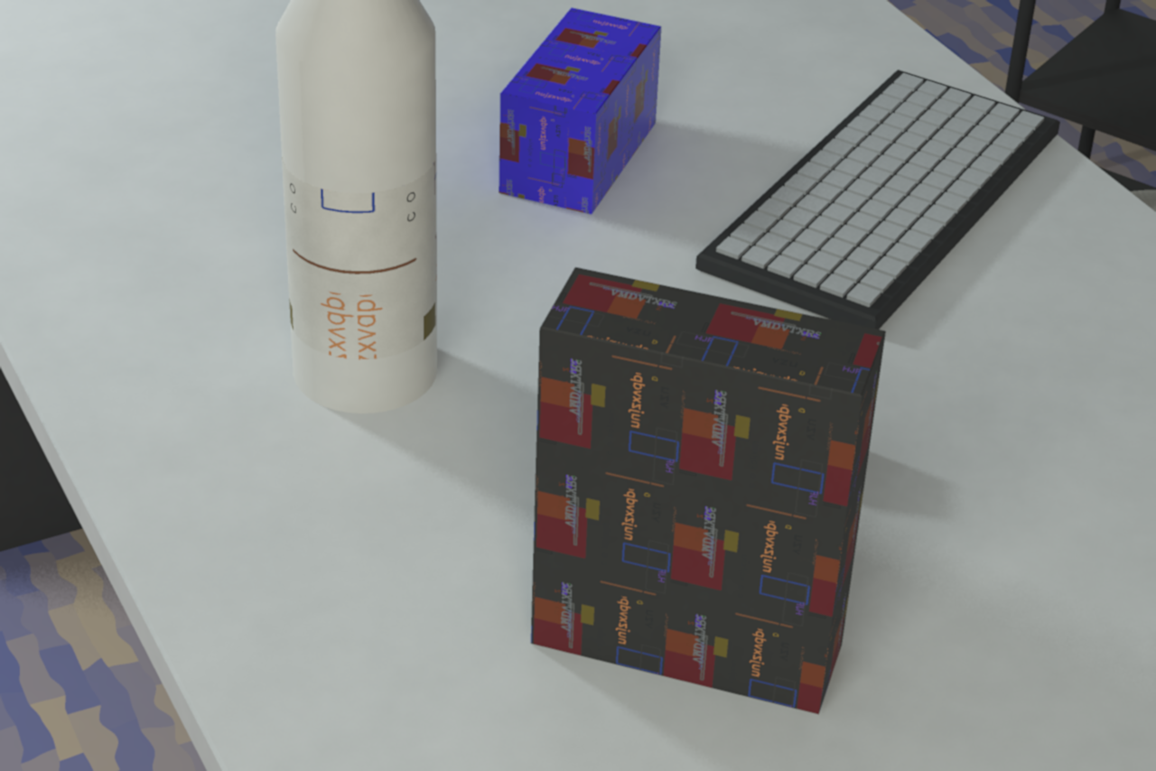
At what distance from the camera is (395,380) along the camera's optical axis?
1.364 m

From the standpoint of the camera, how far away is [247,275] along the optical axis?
4.866 ft

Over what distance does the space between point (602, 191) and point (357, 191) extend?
0.320 meters

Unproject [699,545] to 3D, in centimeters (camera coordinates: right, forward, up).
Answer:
(6.0, 114.1, -8.0)

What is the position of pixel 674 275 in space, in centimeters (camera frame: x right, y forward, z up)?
(6.3, 149.9, 7.2)

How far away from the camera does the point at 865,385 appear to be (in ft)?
3.494

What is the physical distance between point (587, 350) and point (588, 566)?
135 mm

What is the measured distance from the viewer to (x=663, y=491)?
3.701 ft

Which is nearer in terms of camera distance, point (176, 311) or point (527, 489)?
point (527, 489)

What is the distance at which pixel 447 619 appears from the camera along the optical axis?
1.231 m

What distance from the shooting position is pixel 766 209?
1.536 metres

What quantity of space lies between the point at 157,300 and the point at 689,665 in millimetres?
465

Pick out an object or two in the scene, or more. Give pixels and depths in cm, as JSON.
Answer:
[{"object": "box", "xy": [699, 485], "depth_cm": 111.9}]

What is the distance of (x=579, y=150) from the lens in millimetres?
1527

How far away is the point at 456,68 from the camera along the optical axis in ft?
5.606

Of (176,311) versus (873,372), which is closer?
(873,372)

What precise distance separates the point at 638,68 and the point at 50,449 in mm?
487

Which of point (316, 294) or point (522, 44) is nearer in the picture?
point (316, 294)
